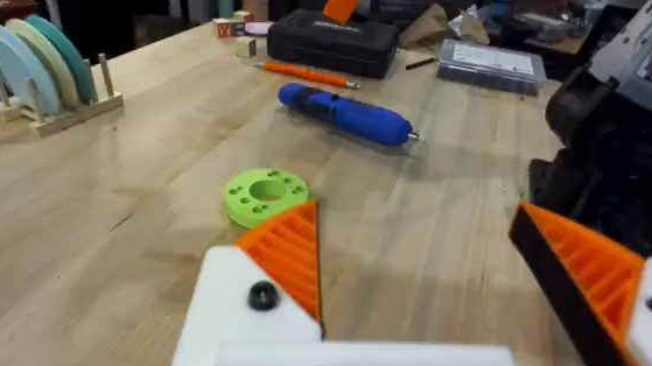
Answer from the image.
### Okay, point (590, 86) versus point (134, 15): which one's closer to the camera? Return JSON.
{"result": "point (590, 86)"}

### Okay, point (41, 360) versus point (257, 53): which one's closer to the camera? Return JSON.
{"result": "point (41, 360)"}

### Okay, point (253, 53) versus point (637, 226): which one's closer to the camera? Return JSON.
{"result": "point (637, 226)"}

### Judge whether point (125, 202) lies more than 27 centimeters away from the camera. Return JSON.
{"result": true}

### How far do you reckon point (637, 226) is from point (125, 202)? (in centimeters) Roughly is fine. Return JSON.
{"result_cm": 50}

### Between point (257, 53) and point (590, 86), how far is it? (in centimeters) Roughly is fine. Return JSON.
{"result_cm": 62}

